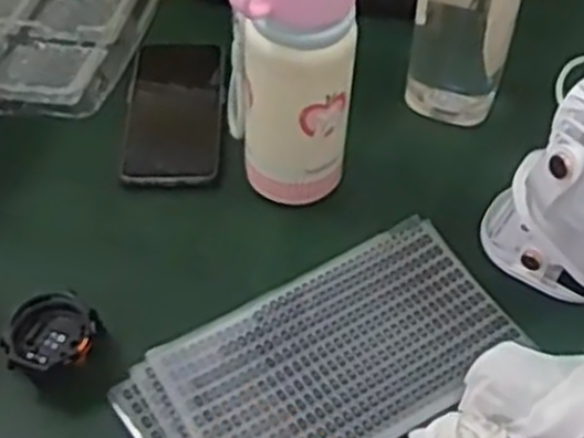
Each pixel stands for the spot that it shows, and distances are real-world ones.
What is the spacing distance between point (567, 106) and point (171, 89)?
512 millimetres

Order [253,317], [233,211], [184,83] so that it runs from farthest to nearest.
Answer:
1. [184,83]
2. [233,211]
3. [253,317]

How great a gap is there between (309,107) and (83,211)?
7.81 inches

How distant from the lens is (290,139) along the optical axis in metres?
0.62

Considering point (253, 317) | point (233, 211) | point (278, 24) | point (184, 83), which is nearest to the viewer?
point (278, 24)

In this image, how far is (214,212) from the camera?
0.68 meters

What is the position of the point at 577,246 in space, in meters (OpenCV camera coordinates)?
(0.200, 0.019, 0.604)

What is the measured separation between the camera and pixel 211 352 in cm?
58.3

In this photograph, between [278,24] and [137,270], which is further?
[137,270]

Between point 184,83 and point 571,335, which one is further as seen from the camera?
point 184,83

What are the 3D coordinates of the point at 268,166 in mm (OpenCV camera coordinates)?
(-17, -38, 645)

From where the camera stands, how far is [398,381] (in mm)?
572

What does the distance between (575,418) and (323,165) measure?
0.25 m

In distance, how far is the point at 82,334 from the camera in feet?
1.83

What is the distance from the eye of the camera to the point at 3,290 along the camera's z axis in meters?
0.61

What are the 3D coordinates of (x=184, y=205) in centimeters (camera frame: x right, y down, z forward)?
(-8.2, -1.1, 68.2)

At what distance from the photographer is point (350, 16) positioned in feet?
1.84

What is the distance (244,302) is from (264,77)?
0.505ft

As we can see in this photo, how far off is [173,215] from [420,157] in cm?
21.0

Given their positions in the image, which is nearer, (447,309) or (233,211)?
(447,309)

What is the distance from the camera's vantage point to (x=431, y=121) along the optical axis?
0.75m

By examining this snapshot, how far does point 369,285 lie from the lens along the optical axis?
0.62m

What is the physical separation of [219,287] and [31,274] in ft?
0.42
